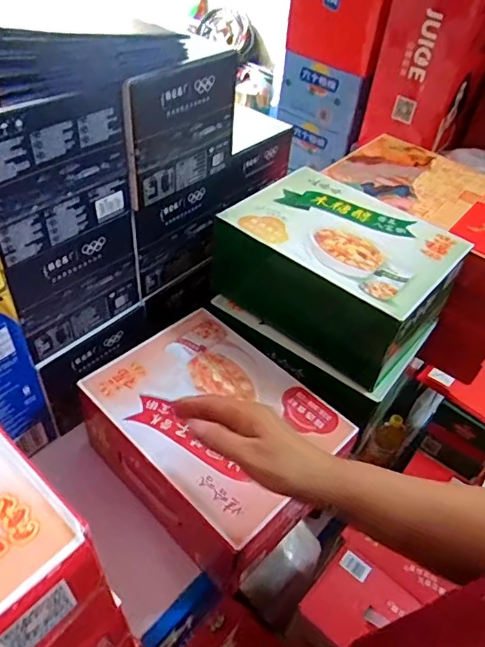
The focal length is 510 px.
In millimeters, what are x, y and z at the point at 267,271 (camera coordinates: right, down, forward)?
(32, -66, 648)

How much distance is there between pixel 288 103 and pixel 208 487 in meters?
1.04

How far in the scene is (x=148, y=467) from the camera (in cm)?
54.7

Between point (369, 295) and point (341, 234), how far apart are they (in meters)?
0.11

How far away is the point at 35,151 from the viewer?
45.6 cm

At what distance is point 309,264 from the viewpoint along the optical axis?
588 millimetres

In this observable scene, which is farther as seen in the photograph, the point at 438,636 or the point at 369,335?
the point at 369,335

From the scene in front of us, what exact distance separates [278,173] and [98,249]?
0.36 metres

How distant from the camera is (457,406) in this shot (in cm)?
111.3

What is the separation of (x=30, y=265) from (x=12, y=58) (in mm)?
193

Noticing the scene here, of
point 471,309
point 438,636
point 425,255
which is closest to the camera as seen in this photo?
point 438,636

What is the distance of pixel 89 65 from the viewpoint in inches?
17.71

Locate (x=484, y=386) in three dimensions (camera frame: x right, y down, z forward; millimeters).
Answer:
(567, 147, 1190)

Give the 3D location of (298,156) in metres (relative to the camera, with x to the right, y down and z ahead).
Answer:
(0.147, -0.436, 1.323)

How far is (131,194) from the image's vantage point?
0.57m

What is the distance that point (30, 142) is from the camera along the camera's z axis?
44.9 cm

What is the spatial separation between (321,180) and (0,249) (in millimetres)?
458

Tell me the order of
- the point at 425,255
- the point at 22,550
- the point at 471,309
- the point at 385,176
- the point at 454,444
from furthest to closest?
the point at 454,444 → the point at 385,176 → the point at 471,309 → the point at 425,255 → the point at 22,550

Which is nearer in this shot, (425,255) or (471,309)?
(425,255)

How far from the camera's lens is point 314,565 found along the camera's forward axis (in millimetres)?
1182

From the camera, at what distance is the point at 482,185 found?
2.815ft

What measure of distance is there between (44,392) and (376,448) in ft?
3.26

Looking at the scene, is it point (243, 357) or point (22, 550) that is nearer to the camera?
point (22, 550)
